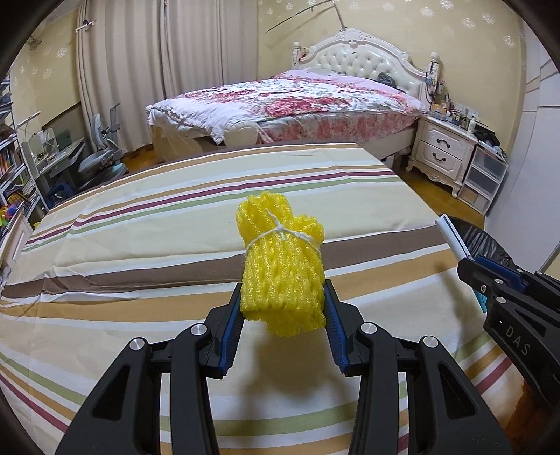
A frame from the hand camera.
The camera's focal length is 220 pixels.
**Question:** How far from the surface at (407, 91) is the surface at (219, 108) in centimeters? Round it. Digits only.
**Answer:** 191

**Question:** closest to cam between the surface at (289, 389) and the surface at (219, 108)?
**Answer:** surface at (289, 389)

**Question:** What's the depth of the surface at (344, 273) in this frame in centimeters? Round it. Digits only.
**Answer:** 17

**Question:** Is the surface at (209, 247) at a shallower depth than the surface at (407, 91)? (Y/N)
**Answer:** Y

**Question:** Let me know the depth of the surface at (169, 201). [centimeters] Round it. Digits only.
**Answer:** 26

**Question:** Looking at this photo, what's the depth of the surface at (110, 195) in centimeters? Round it. Digits only.
**Answer:** 29

**Question:** Estimate the real-world distance between the surface at (289, 389) and the surface at (344, 273). [centimeters] Round it. Digits only.
**Answer:** 10

**Question:** What's the straight distance from the surface at (110, 195) over to the surface at (209, 247) in centimeters? Round it. Digits only.
**Answer:** 27

